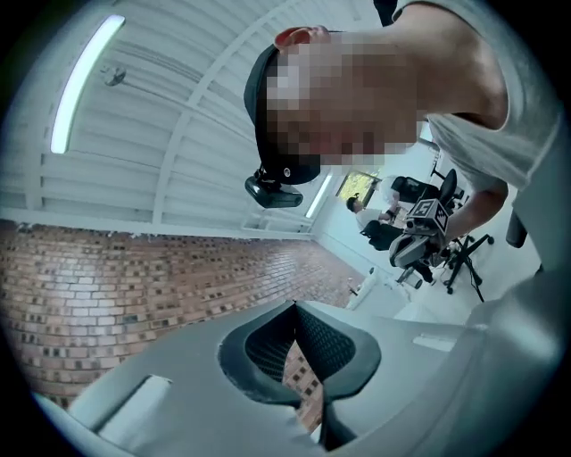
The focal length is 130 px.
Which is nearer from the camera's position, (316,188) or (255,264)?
(255,264)

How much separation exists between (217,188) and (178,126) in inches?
33.96

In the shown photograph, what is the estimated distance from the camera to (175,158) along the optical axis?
108.6 cm

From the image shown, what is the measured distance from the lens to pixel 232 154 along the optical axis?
150.5cm

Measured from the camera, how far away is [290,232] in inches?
109.66

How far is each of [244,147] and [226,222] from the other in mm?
1115

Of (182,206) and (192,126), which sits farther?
(182,206)

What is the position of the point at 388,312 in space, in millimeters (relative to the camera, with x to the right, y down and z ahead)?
(1165, 947, 1167)

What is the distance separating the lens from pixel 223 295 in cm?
91.4

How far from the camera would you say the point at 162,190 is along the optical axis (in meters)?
1.102

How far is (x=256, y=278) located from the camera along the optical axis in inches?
50.05

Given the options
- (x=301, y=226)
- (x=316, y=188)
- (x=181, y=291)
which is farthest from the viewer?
(x=301, y=226)

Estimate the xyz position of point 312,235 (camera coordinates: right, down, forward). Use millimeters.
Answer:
(680, 137, 3399)

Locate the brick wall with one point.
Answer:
(107, 286)

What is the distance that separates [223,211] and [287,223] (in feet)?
4.337

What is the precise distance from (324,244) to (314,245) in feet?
1.229

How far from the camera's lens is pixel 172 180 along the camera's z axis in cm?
118.6

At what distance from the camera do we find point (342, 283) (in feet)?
6.522
